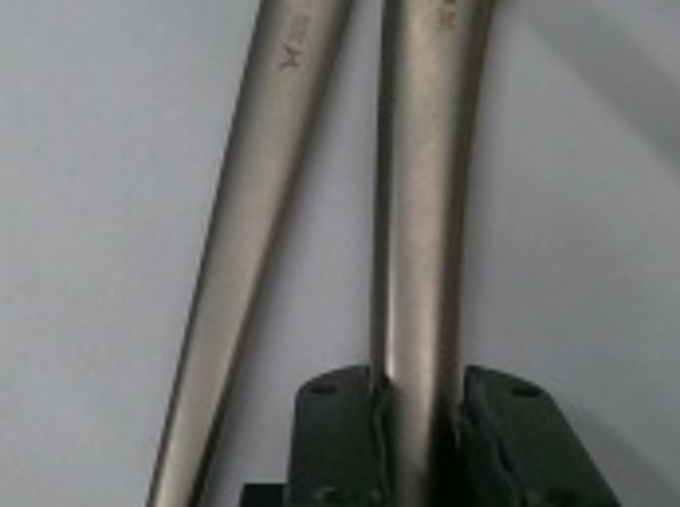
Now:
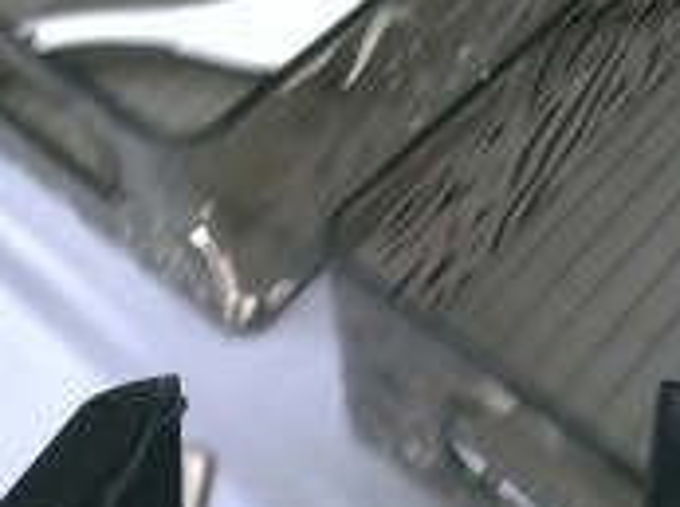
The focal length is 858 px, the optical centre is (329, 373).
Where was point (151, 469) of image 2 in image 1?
on the gripper
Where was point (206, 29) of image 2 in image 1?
out of view
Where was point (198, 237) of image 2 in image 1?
out of view
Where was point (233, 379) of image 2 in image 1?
out of view
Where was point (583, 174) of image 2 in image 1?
out of view
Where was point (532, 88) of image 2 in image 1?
out of view
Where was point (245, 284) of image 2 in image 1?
out of view
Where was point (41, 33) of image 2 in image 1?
out of view
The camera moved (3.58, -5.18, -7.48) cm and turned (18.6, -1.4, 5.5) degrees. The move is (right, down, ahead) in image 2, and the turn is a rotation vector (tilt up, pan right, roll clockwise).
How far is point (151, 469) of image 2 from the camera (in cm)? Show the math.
Same point in image 1: it moves with the camera, so can't triangulate
Estimated depth ≈ 8.4 cm
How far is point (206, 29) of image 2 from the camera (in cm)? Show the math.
Same point in image 1: out of view, so can't triangulate
Estimated depth ≈ 26.8 cm
